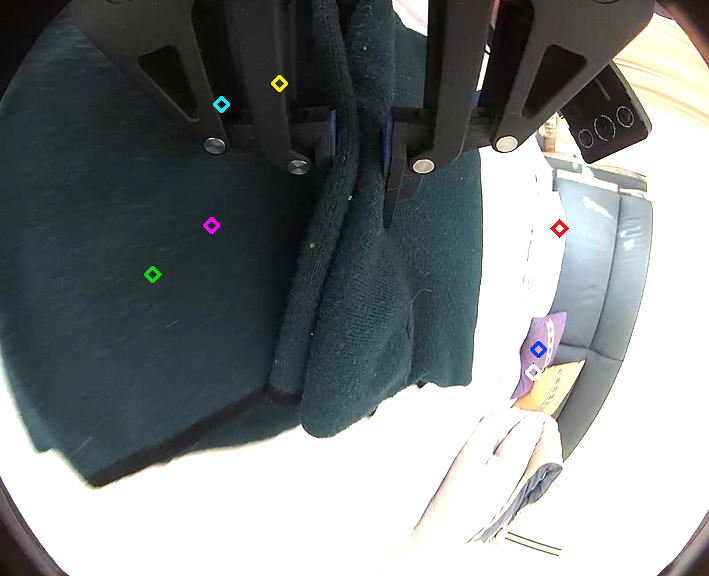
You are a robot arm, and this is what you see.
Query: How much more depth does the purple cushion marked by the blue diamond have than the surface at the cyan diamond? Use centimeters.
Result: 99.0 cm
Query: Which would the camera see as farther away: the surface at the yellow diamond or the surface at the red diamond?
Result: The surface at the red diamond
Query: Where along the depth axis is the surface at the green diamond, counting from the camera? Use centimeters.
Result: 9.2 cm
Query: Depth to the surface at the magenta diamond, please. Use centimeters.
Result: 10.5 cm
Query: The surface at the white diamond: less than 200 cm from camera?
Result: Yep
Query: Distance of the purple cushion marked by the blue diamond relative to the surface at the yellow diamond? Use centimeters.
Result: 136.7 cm
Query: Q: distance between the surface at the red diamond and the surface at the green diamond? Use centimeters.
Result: 138.3 cm
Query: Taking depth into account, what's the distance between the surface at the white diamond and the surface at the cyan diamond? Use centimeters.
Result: 142.5 cm
